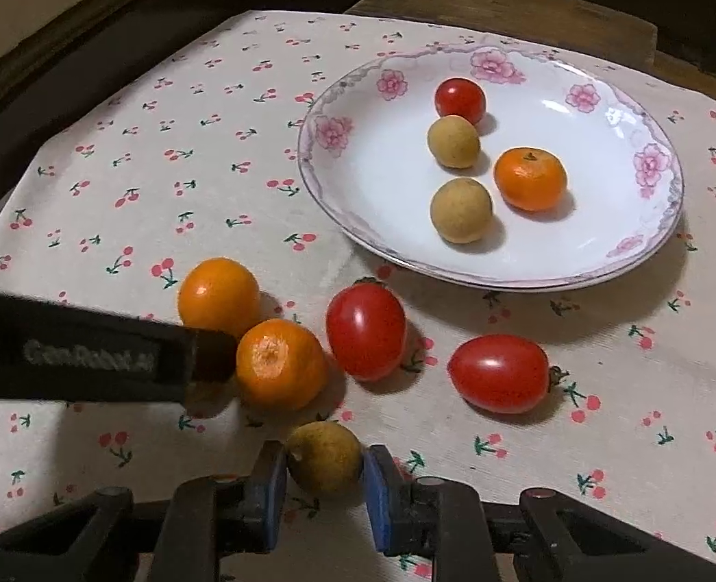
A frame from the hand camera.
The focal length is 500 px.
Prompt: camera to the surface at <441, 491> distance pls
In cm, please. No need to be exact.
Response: The range from the camera to the surface at <441, 491> is 10 cm.

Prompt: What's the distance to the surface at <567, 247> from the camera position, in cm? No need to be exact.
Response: The estimated depth of the surface at <567, 247> from the camera is 22 cm.

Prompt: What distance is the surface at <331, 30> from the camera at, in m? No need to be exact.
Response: From where the picture was taken, the surface at <331, 30> is about 0.38 m away.

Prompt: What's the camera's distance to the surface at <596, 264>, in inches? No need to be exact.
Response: The distance from the camera to the surface at <596, 264> is 8 in.

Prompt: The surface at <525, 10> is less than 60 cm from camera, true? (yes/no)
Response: Yes.

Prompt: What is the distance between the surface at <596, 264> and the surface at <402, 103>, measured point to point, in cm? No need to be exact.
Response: The real-world distance between the surface at <596, 264> and the surface at <402, 103> is approximately 15 cm.

